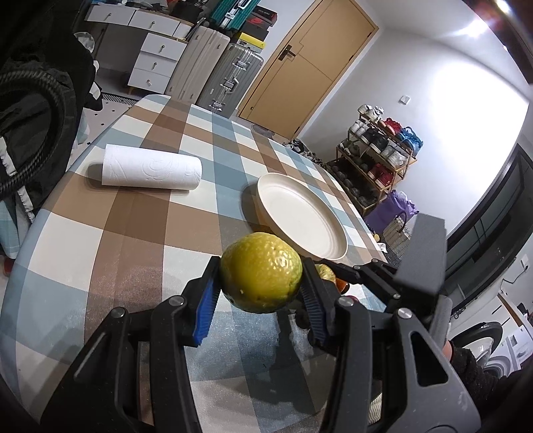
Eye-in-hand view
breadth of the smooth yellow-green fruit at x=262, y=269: 4 cm
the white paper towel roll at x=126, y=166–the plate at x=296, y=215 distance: 29 cm
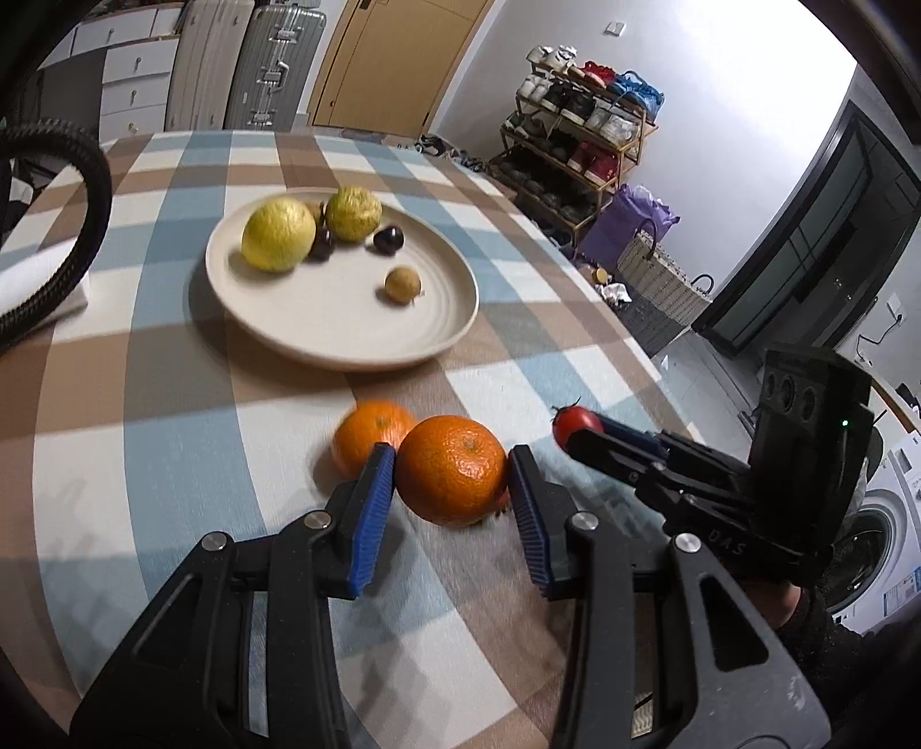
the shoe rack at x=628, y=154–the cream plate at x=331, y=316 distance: 166 cm
